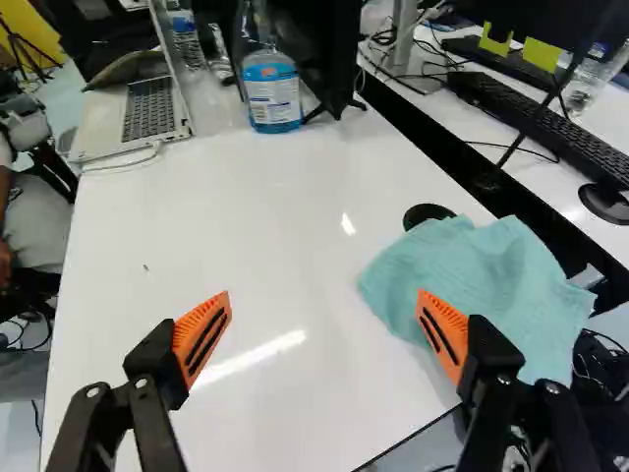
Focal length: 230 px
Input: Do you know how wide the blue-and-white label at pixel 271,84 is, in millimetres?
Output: 90 millimetres
